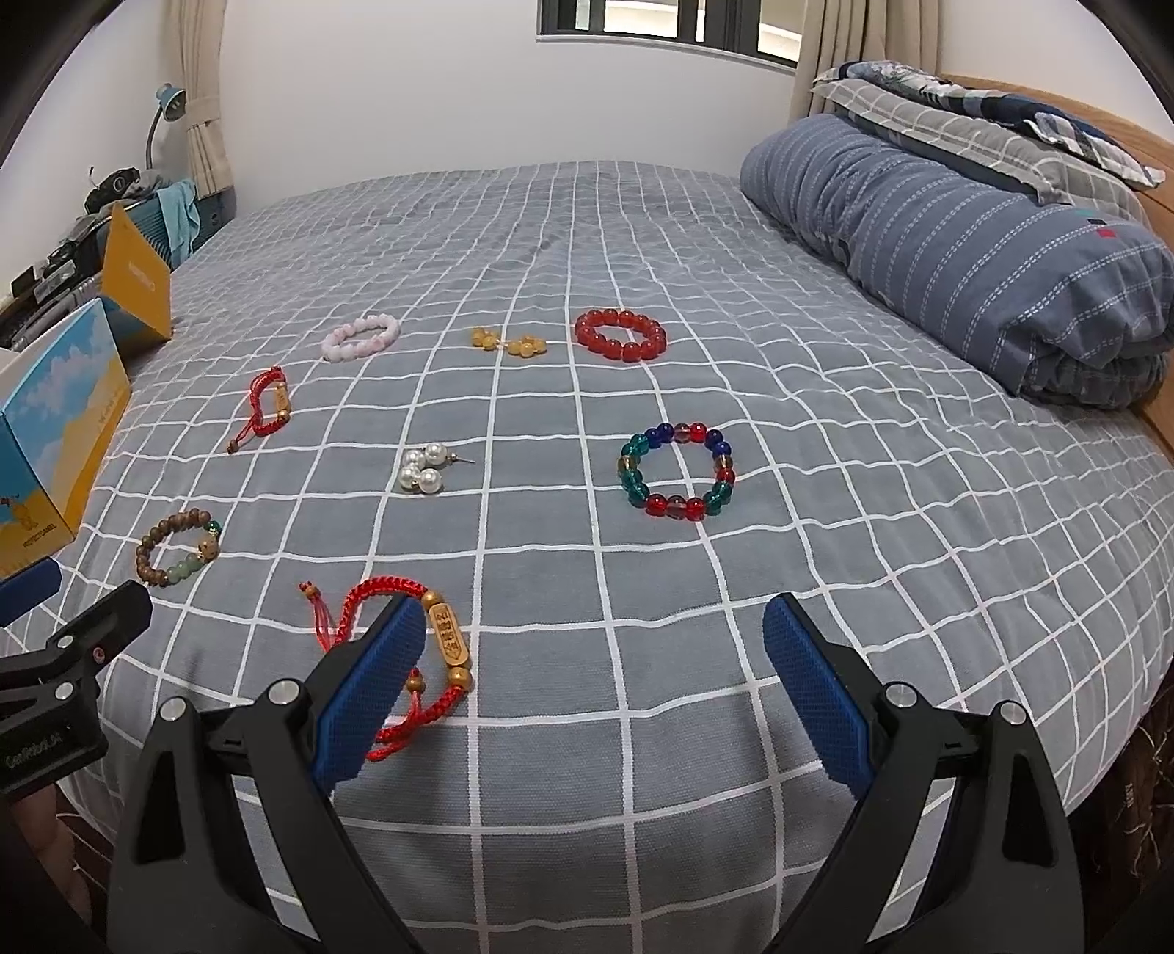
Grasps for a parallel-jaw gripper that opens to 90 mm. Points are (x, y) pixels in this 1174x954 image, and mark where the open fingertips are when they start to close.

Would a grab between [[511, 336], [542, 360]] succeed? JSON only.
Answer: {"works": true}

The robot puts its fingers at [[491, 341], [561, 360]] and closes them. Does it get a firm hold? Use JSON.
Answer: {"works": false, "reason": "slips"}

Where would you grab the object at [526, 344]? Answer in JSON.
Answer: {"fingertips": [[513, 371], [539, 334]]}

